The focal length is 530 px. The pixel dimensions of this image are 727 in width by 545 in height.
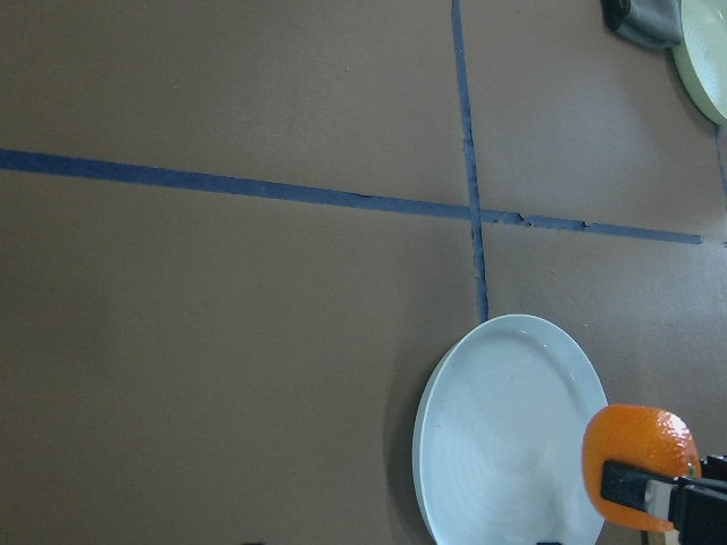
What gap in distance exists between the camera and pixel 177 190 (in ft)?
0.94

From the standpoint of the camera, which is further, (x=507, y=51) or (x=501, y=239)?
(x=507, y=51)

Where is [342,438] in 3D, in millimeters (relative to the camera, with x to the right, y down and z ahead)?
(-13, 97, 315)

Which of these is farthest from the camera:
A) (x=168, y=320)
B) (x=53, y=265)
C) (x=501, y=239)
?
(x=501, y=239)

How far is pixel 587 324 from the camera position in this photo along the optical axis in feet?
1.47

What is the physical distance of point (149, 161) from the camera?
11.04 inches

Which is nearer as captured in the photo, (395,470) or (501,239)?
(395,470)

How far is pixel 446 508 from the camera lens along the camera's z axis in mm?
341

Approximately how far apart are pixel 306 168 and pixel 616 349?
31.9 centimetres

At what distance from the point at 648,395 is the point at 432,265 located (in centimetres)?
26.3

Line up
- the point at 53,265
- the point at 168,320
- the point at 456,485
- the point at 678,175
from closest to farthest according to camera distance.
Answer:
1. the point at 53,265
2. the point at 168,320
3. the point at 456,485
4. the point at 678,175

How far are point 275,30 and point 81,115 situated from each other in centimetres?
13.2

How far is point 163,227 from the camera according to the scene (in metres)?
0.28

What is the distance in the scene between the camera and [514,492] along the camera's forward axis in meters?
0.38

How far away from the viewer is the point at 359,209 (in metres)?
0.34

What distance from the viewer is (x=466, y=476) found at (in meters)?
0.35

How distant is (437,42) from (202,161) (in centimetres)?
21.6

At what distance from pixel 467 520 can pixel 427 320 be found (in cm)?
13.4

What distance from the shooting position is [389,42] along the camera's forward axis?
37.9 cm

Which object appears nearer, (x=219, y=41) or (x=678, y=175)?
(x=219, y=41)

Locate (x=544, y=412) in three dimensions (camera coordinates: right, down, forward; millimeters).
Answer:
(138, 105, 403)

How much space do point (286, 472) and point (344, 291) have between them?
0.11 metres

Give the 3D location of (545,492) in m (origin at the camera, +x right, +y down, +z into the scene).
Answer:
(0.134, 0.160, 0.390)
